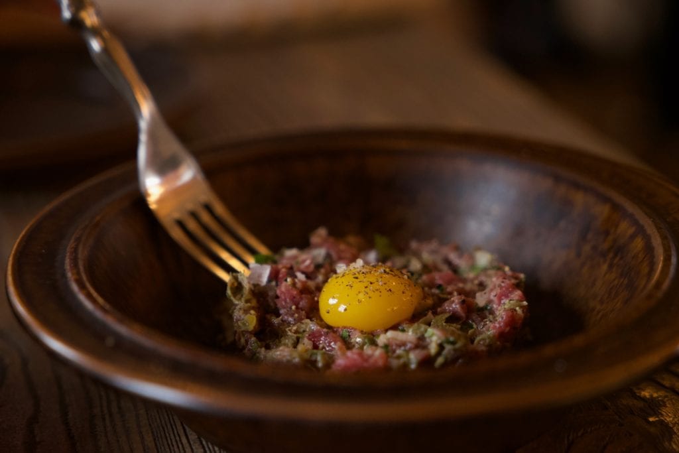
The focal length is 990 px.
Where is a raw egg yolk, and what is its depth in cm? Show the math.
Pixel: (369, 298)
Endpoints: (318, 302), (422, 292)
Span in pixels = √((422 - 318)² + (302 - 292)²) = 104 px
Physical span ≈ 3.4 cm
Depth = focal length × physical span / span in pixels = 990 × 3.4 / 104 = 32.4 cm
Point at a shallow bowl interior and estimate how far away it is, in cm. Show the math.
Pixel: (402, 205)
Endpoints: (89, 230), (655, 230)
Span in pixels = 655 - 89 = 566 px
Physical span ≈ 21.3 cm
Depth = focal length × physical span / span in pixels = 990 × 21.3 / 566 = 37.3 cm
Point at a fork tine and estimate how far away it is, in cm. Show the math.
Pixel: (195, 249)
Endpoints: (164, 222), (228, 280)
Span in pixels = √((228 - 164)² + (280 - 222)²) = 86 px
Physical span ≈ 3.2 cm
Depth = focal length × physical span / span in pixels = 990 × 3.2 / 86 = 36.8 cm
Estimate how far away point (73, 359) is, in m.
0.26
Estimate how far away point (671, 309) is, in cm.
27.2
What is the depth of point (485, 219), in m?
0.38
